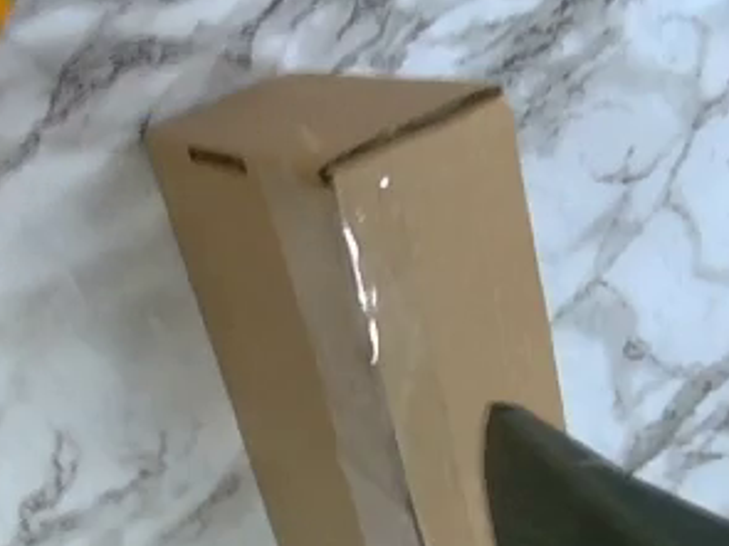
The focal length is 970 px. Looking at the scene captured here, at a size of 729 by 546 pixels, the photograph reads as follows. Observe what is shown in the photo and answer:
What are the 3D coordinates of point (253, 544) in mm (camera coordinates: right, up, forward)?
(-37, -90, 317)

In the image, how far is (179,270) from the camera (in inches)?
11.09

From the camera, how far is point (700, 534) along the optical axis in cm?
9.5

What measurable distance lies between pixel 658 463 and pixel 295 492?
0.191m

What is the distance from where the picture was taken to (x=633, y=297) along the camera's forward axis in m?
0.381

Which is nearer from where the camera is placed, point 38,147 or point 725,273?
point 38,147

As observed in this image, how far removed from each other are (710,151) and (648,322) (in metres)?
0.069

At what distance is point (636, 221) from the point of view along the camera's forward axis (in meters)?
0.373

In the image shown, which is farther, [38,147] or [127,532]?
[127,532]

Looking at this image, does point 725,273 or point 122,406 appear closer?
point 122,406

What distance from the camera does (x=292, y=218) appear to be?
0.685 feet

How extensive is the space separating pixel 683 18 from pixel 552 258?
0.098 meters

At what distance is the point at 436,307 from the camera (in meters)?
0.211

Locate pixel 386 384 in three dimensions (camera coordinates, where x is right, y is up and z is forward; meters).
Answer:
(0.004, -0.024, 0.207)

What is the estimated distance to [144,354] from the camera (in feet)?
0.925

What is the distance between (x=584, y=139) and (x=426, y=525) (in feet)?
0.580

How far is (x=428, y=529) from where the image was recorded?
222 mm
